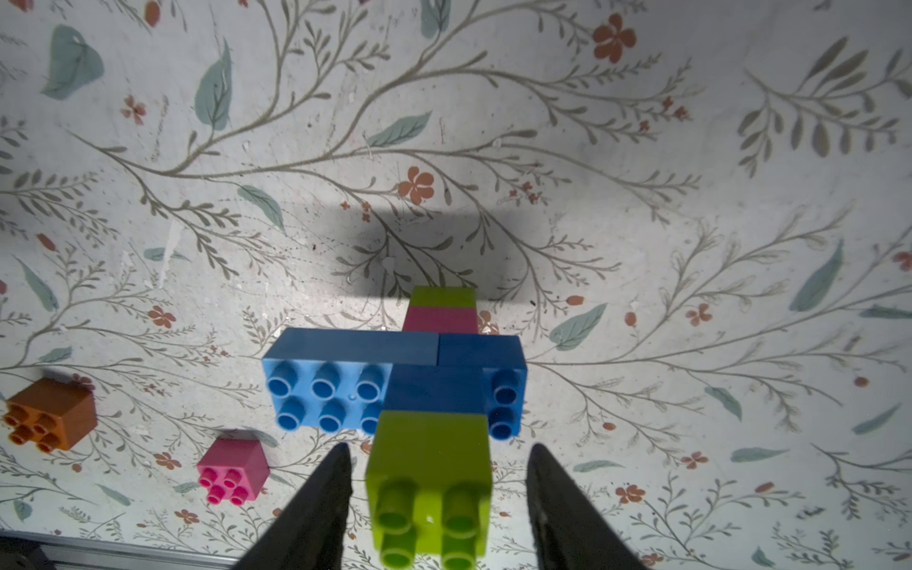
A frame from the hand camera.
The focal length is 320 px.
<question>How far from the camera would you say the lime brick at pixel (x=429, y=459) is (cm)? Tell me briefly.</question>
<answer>Estimated at 8.1 cm.</answer>
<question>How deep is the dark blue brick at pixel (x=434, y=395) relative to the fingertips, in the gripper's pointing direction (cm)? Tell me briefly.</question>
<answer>1.1 cm more.</answer>
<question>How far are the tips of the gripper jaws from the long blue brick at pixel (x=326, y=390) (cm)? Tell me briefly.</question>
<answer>Close to 4.8 cm.</answer>
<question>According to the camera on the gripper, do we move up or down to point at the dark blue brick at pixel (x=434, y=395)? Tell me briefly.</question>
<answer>The gripper should go up.</answer>
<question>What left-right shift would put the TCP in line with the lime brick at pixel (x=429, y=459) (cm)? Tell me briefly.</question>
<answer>That's 0.4 cm left.</answer>
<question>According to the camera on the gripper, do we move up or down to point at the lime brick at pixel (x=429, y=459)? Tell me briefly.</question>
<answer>Up, toward the lime brick at pixel (x=429, y=459).</answer>
